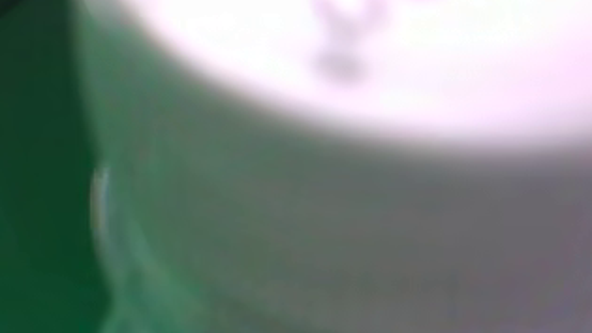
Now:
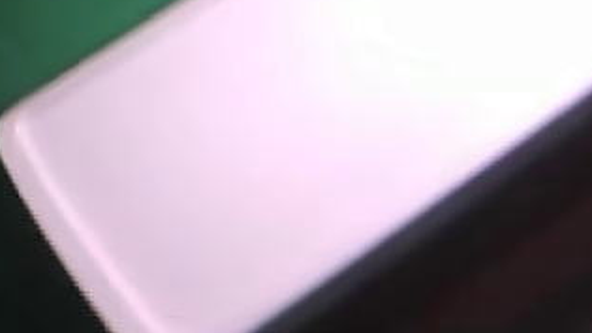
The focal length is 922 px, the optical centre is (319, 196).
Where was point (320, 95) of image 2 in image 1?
out of view
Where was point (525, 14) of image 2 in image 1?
out of view
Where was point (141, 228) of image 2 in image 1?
out of view
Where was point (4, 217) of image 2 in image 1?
out of view
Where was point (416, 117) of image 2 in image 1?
out of view
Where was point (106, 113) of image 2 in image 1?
out of view
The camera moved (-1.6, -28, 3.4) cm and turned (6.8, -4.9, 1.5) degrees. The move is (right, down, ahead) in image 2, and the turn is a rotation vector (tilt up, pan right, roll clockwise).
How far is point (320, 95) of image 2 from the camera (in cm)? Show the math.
Match in image 1: out of view, so can't triangulate
Depth by eye ≈ 43.0 cm
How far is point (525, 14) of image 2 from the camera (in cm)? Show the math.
Match in image 1: out of view, so can't triangulate
Depth by eye ≈ 42.5 cm
